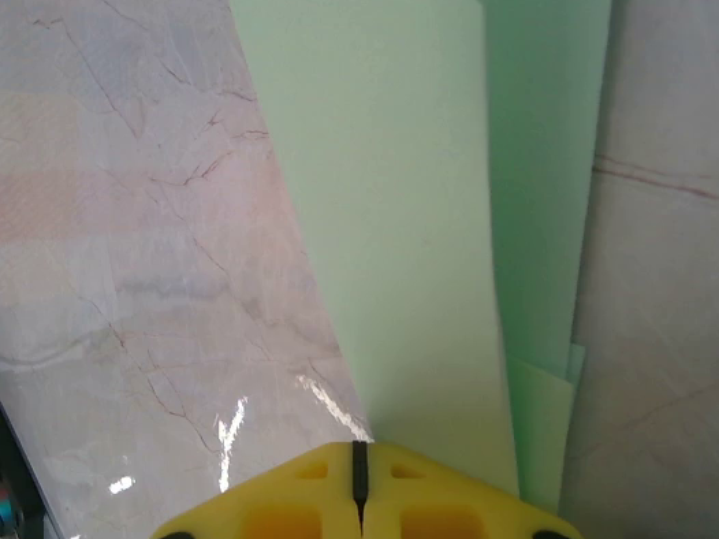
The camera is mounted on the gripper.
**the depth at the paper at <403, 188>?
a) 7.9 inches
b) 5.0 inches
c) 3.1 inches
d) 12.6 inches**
c

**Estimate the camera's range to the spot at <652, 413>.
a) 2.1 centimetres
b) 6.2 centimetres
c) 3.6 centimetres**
b

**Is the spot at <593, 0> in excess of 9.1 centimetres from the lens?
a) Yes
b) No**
b

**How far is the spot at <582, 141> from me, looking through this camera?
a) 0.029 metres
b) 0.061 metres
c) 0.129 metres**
b

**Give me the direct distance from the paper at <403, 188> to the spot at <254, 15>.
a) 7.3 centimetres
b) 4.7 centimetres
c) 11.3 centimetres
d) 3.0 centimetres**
b

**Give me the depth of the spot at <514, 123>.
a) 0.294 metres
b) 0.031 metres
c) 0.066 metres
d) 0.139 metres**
c

